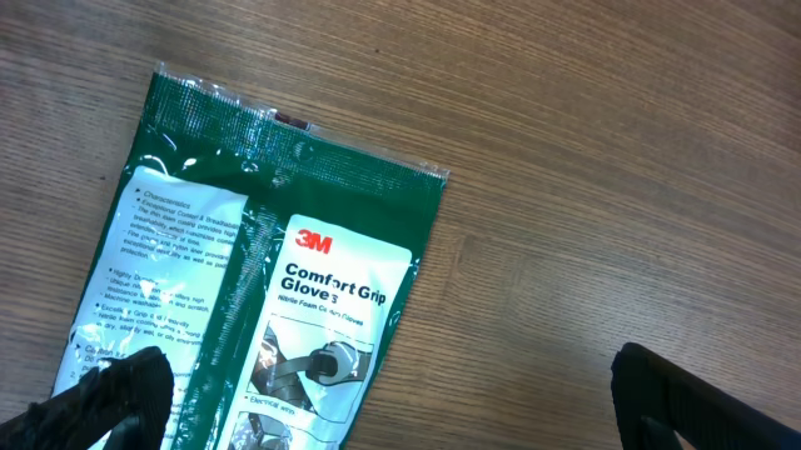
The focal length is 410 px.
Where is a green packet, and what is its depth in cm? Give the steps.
Location: (270, 220)
Edge pixels: (103, 233), (390, 341)
Size in pixels = √((390 − 103)² + (341 − 233)²) = 307 px
Real size ≈ 14.2 cm
Distance from the camera = focal length × real size / size in pixels = 410 × 14.2 / 307 = 19.0 cm
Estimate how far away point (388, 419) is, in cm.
21.1
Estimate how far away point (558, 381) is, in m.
0.231
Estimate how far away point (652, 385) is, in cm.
7.9
